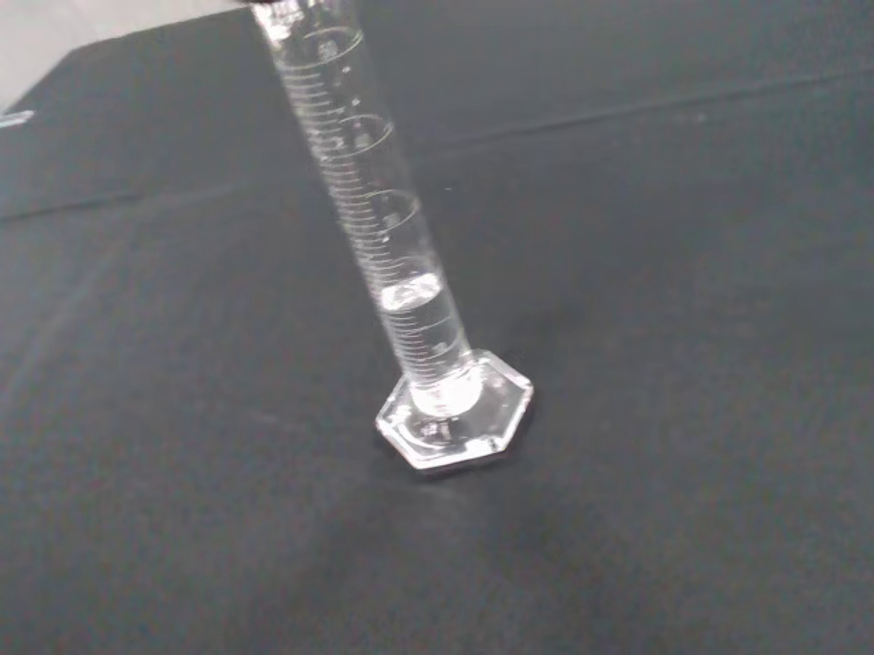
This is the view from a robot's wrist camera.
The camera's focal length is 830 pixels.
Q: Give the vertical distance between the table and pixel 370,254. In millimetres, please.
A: Its height is 88 mm.
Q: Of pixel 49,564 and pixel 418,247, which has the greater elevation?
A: Pixel 418,247 is higher.
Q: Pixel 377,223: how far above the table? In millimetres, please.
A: Its height is 100 mm.
